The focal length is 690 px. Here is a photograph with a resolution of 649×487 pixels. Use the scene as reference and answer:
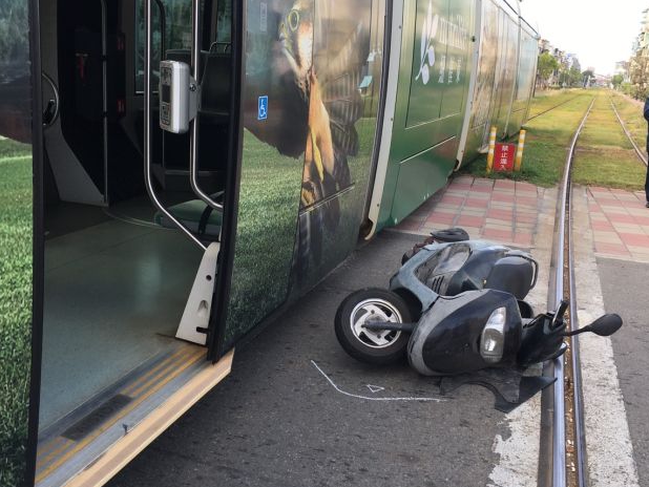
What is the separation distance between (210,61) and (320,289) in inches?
89.0

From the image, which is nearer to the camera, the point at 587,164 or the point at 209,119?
the point at 209,119

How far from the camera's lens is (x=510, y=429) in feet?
12.1

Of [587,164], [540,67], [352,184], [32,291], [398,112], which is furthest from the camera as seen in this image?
[540,67]

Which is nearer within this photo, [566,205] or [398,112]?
[398,112]

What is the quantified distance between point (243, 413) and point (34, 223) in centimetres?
208

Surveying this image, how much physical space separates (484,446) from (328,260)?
5.56ft

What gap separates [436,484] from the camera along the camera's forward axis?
3177mm

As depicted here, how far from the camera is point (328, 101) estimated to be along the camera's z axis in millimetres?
4082

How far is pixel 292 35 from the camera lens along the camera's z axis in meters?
3.48

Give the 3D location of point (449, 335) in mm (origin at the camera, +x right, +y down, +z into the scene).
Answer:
(708, 518, 3888)

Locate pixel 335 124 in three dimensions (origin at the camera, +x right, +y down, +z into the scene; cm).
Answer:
(7, -74, 430)

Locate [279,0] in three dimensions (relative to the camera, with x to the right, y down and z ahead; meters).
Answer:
(-0.21, -1.16, 3.30)

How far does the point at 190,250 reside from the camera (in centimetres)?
536

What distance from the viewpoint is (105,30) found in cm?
649

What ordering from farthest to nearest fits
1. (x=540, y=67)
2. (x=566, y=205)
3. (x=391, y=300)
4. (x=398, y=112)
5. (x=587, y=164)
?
(x=540, y=67) > (x=587, y=164) > (x=566, y=205) > (x=398, y=112) > (x=391, y=300)

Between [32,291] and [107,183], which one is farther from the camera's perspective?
[107,183]

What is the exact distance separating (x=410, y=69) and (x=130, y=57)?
9.26 ft

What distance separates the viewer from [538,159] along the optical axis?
49.6 ft

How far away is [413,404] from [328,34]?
2.16 meters

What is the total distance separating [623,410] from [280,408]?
1.97m

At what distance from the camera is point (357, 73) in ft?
14.9

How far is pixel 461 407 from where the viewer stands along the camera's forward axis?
3.92 metres
